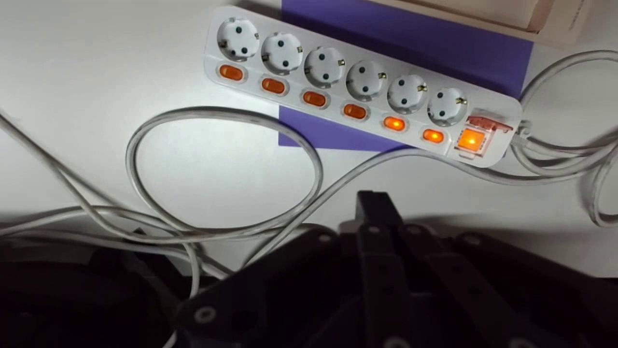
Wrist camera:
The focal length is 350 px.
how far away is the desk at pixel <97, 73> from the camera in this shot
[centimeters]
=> 37.5 cm.
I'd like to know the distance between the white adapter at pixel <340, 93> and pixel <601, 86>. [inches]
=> 11.1 in.
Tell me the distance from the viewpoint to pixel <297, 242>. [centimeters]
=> 11.8 cm.
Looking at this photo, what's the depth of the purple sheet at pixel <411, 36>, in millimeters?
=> 360 mm.
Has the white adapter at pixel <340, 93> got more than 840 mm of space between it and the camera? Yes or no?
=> No.
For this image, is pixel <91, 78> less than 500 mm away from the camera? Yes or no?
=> Yes.
